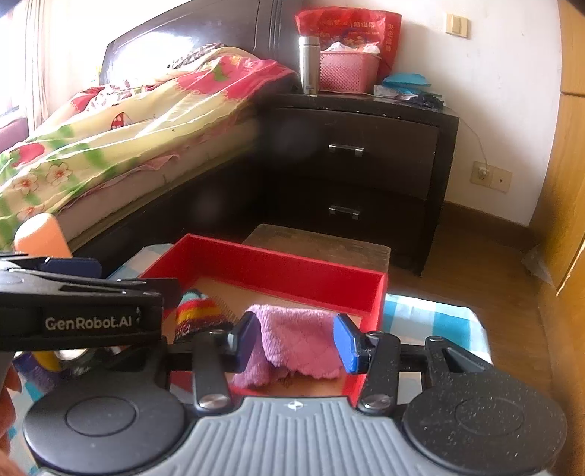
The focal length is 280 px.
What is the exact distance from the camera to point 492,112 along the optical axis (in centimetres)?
72.5

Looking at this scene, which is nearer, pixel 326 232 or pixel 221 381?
pixel 221 381

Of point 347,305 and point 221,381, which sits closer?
point 221,381

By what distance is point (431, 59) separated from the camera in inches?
29.30

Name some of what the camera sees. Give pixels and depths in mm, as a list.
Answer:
- red box (278, 270): 348 mm
- purple fluffy cloth (296, 341): 264 mm

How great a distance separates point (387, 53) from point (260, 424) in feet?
3.417

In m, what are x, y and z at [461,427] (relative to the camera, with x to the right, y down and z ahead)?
(0.035, 0.039, 0.040)

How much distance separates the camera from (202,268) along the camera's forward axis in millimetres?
395

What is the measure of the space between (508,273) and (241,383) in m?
0.976

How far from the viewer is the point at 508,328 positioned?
57.3 centimetres

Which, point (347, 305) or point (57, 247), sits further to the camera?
point (347, 305)

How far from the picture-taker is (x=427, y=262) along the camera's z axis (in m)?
0.828

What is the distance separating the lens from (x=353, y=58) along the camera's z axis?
0.698 metres

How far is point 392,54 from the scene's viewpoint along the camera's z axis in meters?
0.772

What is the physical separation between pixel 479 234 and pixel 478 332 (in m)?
0.847

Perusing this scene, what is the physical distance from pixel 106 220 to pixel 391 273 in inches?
29.11

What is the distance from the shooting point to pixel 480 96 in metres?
0.722

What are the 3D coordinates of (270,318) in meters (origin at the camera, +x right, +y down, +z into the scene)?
(-0.022, 0.078, 0.262)
